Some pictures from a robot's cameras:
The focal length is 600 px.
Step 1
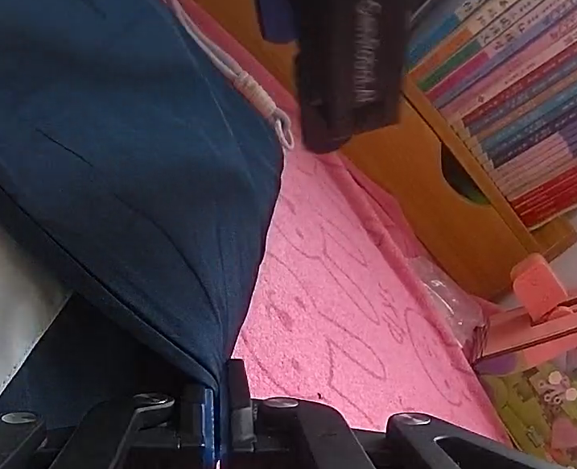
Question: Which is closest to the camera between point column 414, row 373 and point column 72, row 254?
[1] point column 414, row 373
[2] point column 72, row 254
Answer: 2

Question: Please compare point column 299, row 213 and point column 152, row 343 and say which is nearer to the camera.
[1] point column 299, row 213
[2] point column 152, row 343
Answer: 2

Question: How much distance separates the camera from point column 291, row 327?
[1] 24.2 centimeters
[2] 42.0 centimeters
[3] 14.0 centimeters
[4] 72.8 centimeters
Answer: 1

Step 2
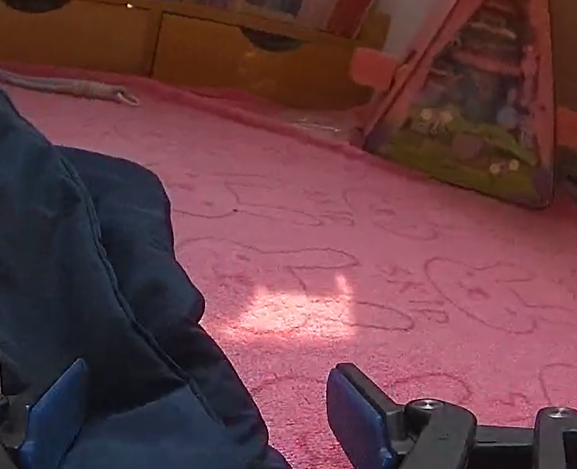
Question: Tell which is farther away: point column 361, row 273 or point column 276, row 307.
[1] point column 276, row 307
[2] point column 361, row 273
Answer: 2

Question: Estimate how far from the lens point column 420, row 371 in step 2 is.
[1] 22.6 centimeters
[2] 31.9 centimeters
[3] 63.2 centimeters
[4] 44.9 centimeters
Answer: 1

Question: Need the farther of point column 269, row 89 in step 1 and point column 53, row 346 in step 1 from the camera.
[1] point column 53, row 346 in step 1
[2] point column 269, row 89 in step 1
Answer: 2

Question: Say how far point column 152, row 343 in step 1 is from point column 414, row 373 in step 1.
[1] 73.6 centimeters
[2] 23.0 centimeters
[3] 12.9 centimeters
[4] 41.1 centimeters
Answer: 2

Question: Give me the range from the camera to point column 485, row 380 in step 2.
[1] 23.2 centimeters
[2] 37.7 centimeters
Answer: 1

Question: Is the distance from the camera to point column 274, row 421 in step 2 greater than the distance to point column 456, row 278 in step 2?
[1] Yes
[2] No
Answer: 2

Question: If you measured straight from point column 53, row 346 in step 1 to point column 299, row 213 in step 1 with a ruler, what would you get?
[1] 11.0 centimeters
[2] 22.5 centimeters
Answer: 2

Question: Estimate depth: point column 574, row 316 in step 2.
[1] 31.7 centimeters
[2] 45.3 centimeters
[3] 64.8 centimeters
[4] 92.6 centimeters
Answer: 1

